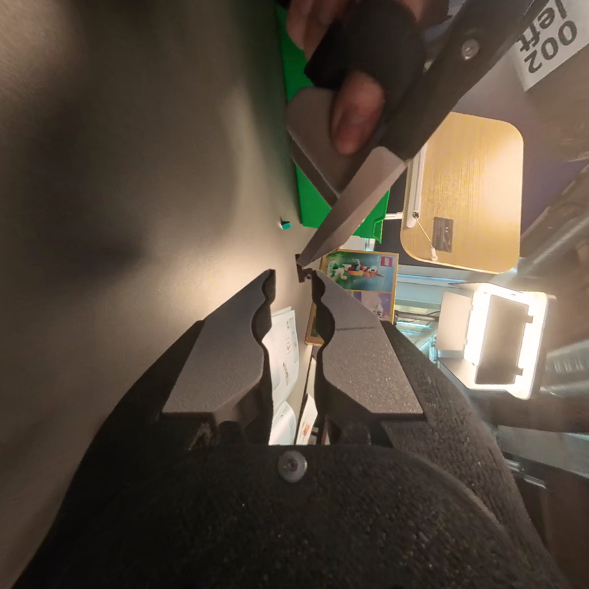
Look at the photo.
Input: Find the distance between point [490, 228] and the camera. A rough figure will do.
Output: ~0.50 m
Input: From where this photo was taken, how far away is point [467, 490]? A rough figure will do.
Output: ~0.05 m
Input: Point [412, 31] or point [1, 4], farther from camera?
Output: point [412, 31]
